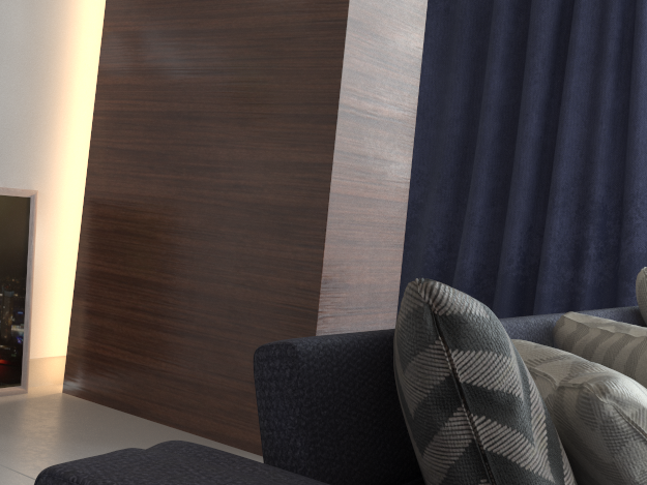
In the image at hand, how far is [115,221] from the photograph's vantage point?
3.10m

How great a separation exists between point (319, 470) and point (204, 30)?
2227 mm

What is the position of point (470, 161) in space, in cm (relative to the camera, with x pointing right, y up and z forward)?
(67, 37, 419)

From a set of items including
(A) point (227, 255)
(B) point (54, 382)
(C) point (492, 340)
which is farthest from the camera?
(B) point (54, 382)

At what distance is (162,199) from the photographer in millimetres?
2981

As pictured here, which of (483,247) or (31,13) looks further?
(483,247)

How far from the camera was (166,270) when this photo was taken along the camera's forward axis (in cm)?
296

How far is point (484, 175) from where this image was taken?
4.07 metres

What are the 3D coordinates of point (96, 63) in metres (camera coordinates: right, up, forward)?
(-0.84, 0.66, 3.33)

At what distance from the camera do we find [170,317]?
2.94 meters

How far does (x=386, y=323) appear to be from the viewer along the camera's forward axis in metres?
2.95

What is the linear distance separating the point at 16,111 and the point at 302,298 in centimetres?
123

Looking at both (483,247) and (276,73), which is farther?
(483,247)

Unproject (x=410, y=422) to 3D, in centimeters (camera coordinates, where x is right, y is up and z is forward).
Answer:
(7, -15, 79)

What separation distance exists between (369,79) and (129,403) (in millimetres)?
1319

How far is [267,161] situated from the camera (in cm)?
274

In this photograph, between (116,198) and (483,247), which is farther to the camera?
(483,247)

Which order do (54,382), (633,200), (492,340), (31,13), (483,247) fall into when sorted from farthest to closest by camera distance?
1. (483,247)
2. (633,200)
3. (54,382)
4. (31,13)
5. (492,340)

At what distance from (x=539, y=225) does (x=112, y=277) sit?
191 cm

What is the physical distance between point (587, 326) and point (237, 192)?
1.59m

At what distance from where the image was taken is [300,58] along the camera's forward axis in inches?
106

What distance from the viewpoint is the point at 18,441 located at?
258 centimetres

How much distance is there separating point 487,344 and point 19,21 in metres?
2.70
